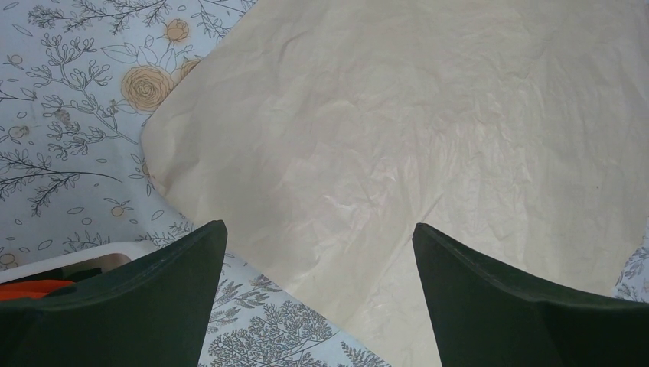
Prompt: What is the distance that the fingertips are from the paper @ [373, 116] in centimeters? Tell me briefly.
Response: Approximately 20.3 cm.

